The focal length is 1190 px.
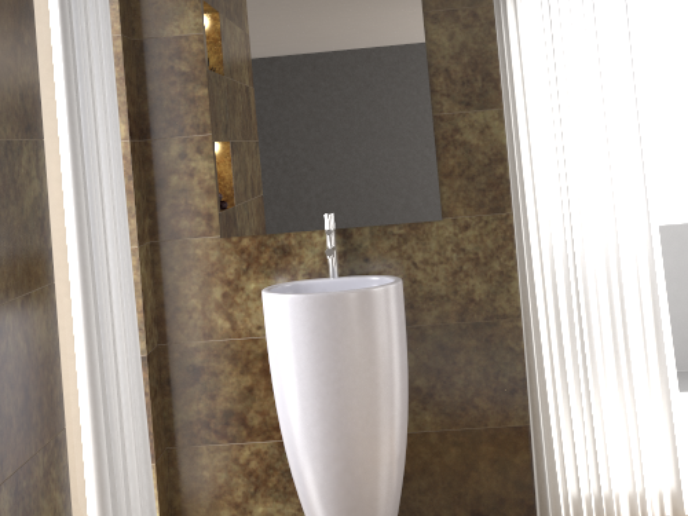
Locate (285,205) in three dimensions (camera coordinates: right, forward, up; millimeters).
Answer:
(-203, 4132, 184)

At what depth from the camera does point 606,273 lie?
4080 millimetres

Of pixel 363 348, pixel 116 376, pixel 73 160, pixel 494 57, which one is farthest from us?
pixel 494 57

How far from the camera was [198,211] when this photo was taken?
415 centimetres

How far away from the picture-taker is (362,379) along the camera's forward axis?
3755 millimetres

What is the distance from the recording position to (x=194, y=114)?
13.5 ft

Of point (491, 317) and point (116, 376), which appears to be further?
point (491, 317)

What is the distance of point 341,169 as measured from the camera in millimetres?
4114

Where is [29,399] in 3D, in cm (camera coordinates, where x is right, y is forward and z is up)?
(-71, 273, -32)

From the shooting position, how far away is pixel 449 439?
4.20 m

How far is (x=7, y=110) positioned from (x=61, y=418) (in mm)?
790

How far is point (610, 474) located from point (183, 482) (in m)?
1.44

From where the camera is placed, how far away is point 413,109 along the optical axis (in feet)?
13.4

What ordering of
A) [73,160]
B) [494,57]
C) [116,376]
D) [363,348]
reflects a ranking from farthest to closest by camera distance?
[494,57] > [363,348] > [116,376] > [73,160]

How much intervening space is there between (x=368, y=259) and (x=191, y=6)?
1075 mm

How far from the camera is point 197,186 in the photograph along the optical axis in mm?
4145

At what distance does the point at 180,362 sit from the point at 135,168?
704mm

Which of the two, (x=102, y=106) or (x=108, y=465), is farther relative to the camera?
(x=102, y=106)

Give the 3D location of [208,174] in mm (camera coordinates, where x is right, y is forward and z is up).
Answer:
(-474, 4139, 294)

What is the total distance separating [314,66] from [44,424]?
1.74 meters

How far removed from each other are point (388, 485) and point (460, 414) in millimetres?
443

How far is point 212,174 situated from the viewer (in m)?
4.14

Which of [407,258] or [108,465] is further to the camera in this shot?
[407,258]
